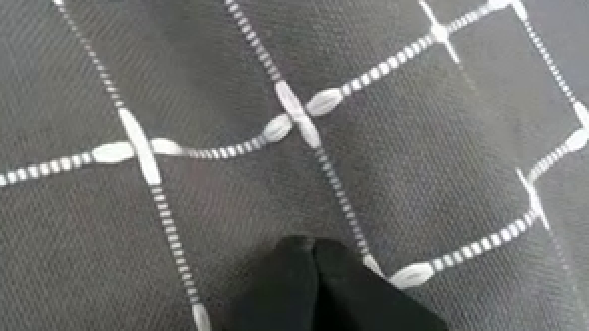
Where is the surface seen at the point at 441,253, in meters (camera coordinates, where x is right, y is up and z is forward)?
(0.023, -0.014, 0.108)

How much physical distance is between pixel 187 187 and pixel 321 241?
0.92 inches

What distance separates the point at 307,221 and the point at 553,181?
5.2 cm

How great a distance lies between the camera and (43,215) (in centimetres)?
9.1

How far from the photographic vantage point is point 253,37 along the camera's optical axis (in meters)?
0.107

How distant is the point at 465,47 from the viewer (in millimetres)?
128

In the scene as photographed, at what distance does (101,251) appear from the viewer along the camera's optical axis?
0.093 meters

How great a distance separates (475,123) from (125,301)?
6.4 centimetres

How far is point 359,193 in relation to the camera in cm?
10.8

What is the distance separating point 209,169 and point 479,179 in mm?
44

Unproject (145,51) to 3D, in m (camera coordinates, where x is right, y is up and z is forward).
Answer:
(-0.025, 0.019, 0.105)

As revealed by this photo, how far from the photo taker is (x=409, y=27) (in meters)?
0.113

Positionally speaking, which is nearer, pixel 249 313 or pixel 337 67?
pixel 249 313

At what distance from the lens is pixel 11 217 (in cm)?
8.9

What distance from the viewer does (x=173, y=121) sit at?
0.341 ft

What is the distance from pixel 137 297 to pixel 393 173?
0.045 metres

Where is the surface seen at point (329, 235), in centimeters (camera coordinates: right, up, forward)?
(0.5, -1.2, 10.8)

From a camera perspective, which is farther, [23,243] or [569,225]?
[569,225]

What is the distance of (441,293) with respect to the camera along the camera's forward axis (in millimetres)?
107

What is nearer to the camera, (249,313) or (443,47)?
(249,313)
